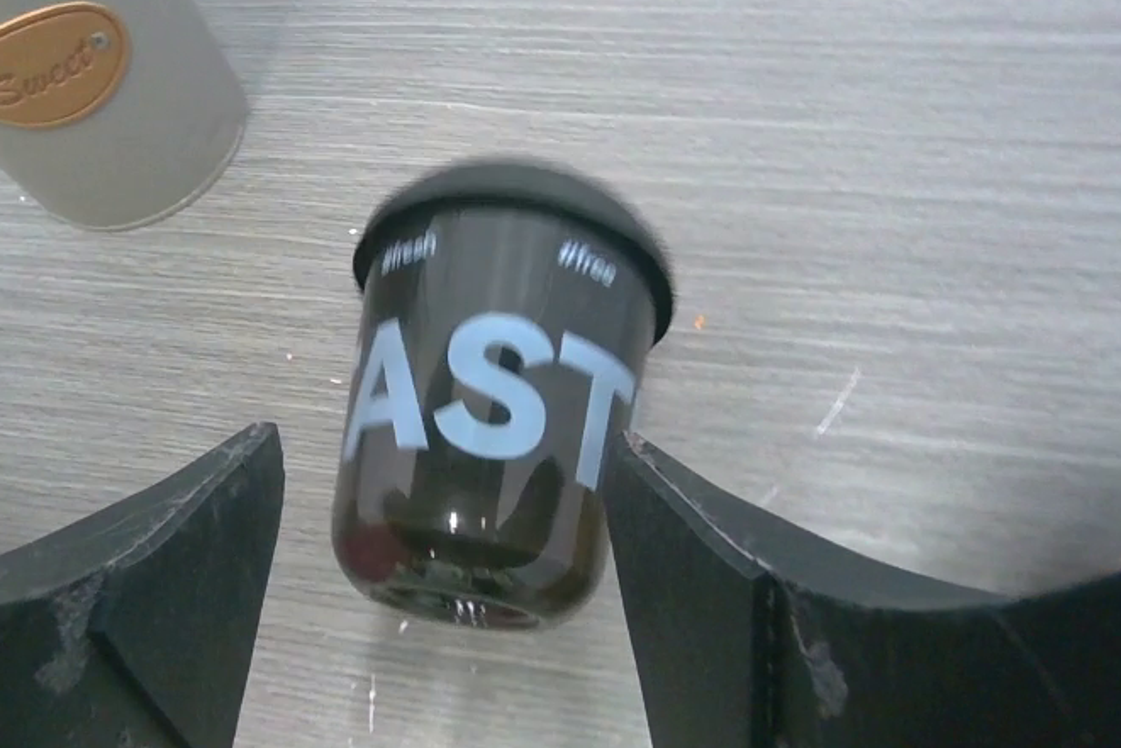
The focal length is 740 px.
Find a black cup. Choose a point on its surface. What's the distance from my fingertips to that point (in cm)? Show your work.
Where the fingertips would meet: at (440, 449), depth: about 14.9 cm
Black cup: at (511, 270), depth: about 17.5 cm
Forward = object depth - fingertip depth = 17.5 - 14.9 = 2.6 cm
Right of the fingertips: about 1.6 cm
Down from the fingertips: about -3.9 cm
Distance = sqrt(forward^2 + right^2 + down^2) = sqrt(2.6^2 + 1.6^2 + (-3.9)^2) = 5.0 cm
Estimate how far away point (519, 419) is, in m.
0.17
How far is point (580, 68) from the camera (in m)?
0.32
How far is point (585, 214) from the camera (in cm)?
18.4
